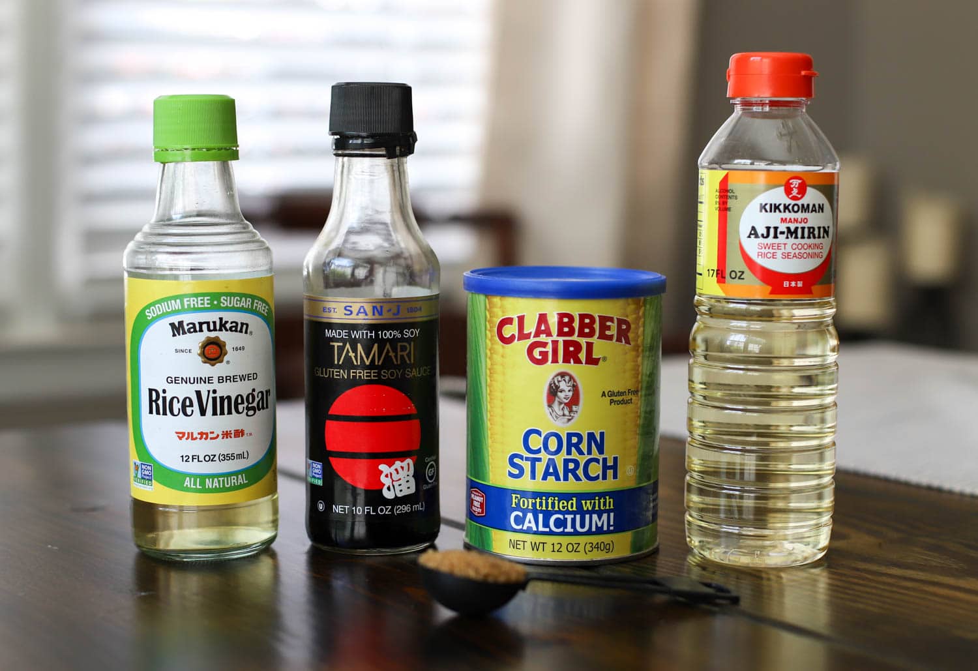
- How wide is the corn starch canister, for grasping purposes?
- Approx. 78 mm
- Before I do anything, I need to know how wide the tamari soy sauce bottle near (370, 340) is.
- Approx. 54 mm
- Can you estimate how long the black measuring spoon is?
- Approx. 117 mm
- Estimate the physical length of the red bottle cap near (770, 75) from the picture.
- Approx. 37 mm
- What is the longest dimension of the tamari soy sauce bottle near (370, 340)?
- Approx. 196 mm
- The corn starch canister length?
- Approx. 118 mm
